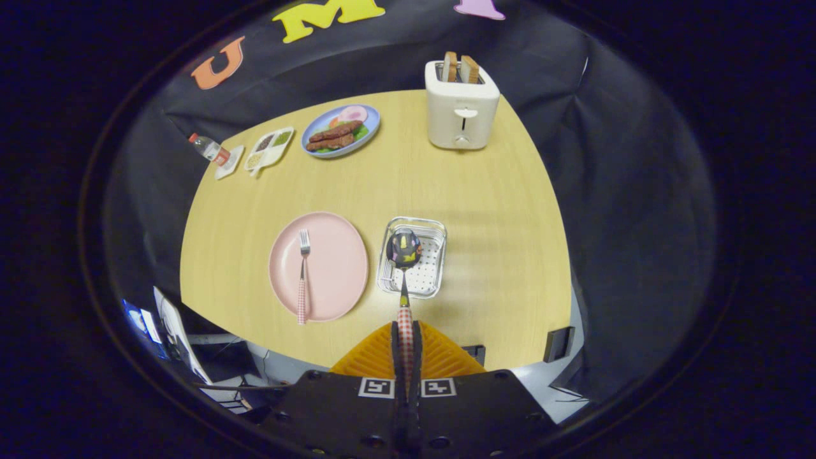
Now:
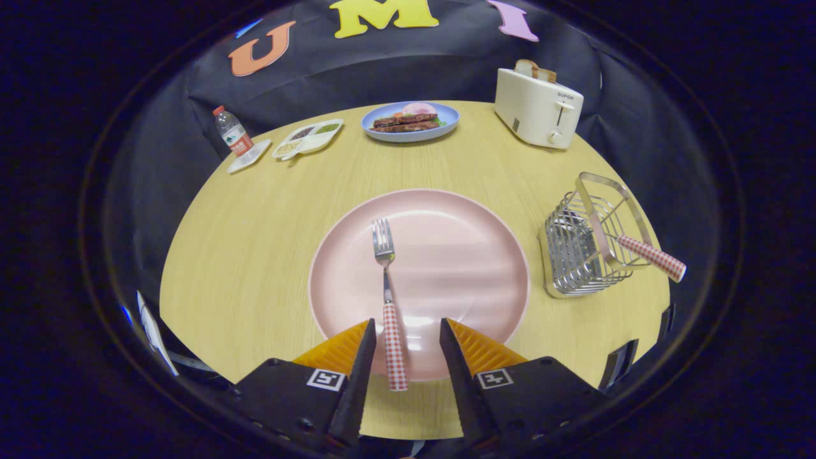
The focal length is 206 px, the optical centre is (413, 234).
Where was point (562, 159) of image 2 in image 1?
[468, 161]
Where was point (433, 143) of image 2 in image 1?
[352, 155]
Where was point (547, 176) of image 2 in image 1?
[439, 185]
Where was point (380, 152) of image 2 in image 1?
[313, 166]
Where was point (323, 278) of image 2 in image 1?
[276, 265]
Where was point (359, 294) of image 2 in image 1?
[292, 273]
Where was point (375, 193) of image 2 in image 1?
[304, 207]
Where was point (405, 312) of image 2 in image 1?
[311, 284]
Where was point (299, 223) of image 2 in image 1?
[265, 228]
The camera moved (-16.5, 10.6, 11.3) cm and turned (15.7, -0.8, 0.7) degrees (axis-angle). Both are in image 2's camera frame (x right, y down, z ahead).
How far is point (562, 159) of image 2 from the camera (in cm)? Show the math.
Same point in image 1: (468, 161)
Lens distortion: too large to triangulate
Estimated depth ≈ 29.6 cm
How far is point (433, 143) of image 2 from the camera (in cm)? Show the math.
Same point in image 1: (352, 155)
Lens distortion: too large to triangulate
Estimated depth ≈ 32.8 cm
